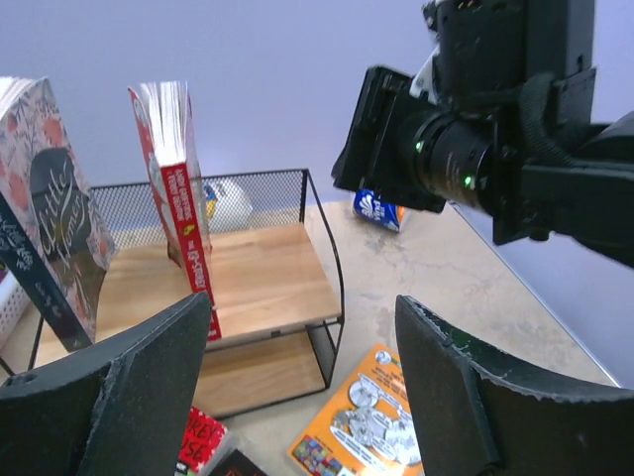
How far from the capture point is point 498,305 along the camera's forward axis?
0.66 meters

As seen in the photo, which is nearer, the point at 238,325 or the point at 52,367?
the point at 52,367

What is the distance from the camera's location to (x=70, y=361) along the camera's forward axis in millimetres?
82

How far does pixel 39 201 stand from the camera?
28.9 cm

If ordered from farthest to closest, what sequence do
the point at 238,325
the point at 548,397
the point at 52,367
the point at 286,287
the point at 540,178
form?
the point at 286,287 → the point at 238,325 → the point at 540,178 → the point at 52,367 → the point at 548,397

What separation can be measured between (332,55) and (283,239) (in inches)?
13.27

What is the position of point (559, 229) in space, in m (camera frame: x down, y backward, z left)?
(-0.005, -0.178, -0.110)

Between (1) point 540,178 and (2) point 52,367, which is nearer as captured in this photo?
(2) point 52,367

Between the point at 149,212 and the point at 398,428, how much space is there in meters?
0.39

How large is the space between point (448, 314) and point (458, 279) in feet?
0.30

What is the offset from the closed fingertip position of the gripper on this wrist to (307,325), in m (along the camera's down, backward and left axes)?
(0.064, -0.256, 0.008)

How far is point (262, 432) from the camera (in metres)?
0.47

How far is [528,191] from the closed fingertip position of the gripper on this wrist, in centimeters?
12.3

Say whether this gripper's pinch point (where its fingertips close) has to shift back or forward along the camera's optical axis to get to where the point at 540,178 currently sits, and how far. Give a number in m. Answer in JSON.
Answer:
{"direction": "forward", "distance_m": 0.030}

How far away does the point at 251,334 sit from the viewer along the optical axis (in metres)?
0.38

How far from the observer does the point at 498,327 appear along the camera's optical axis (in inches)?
24.71

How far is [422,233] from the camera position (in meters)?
0.78

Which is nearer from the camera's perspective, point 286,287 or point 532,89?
point 532,89

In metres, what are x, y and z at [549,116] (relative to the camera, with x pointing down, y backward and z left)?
(-0.059, -0.182, -0.107)

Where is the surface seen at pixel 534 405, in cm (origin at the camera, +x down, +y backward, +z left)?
(2.3, -5.5, -3.0)

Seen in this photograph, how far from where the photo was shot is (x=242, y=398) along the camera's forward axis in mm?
484

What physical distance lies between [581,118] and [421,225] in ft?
2.00

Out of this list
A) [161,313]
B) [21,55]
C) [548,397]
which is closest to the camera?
[548,397]

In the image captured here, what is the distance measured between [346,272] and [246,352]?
0.23 meters

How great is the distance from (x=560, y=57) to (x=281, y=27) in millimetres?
491

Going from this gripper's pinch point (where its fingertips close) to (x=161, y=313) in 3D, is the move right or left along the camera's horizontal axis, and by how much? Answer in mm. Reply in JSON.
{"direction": "left", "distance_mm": 41}

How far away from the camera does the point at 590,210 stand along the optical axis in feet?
0.54
